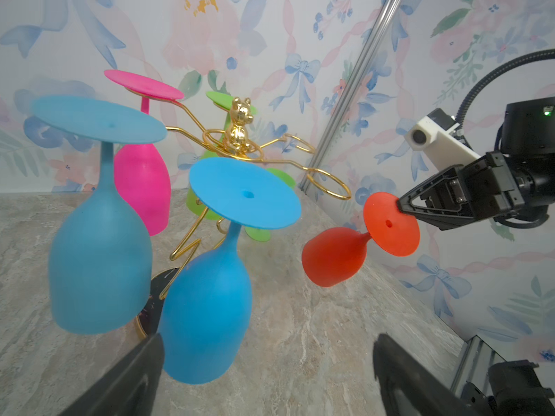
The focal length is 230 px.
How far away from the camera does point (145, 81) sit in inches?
10.24

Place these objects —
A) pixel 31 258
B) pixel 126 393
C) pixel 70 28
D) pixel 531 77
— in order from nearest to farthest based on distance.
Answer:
1. pixel 126 393
2. pixel 31 258
3. pixel 70 28
4. pixel 531 77

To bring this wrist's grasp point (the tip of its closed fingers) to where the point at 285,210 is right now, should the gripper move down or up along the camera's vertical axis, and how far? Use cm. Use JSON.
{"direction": "up", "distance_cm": 5.1}

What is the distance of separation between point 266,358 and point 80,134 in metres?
0.390

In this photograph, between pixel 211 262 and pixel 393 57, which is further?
pixel 393 57

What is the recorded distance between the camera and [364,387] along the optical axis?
418mm

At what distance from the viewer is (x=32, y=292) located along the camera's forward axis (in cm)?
32.2

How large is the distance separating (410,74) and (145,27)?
29.08 inches

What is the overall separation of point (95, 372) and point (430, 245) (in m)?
0.848

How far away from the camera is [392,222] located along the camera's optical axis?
280 millimetres

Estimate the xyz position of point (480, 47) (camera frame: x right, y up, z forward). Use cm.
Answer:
(52.3, 38.8, 63.7)

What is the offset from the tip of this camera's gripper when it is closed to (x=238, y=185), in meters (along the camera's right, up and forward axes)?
(-0.022, 0.067, 0.065)

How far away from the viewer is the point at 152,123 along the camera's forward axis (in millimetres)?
177

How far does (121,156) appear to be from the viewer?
267mm

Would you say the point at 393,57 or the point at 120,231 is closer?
the point at 120,231

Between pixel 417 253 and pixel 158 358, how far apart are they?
84.8 cm

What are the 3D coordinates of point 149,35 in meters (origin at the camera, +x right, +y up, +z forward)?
(-0.258, 0.324, 0.465)

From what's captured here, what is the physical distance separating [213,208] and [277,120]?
0.717 meters

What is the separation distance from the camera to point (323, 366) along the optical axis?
41.8 cm

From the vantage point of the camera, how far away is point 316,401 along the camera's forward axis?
1.200 ft

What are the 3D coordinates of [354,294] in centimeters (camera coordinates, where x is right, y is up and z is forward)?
(19.7, -20.9, 60.8)

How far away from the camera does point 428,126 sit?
1.045ft

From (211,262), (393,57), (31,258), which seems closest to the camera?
(211,262)

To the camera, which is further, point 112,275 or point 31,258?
point 31,258

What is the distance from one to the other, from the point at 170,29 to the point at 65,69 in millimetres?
208

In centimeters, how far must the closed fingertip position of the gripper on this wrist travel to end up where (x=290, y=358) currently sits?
36.7

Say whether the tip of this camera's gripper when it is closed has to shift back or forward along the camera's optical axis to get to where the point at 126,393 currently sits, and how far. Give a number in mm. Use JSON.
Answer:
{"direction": "back", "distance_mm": 26}
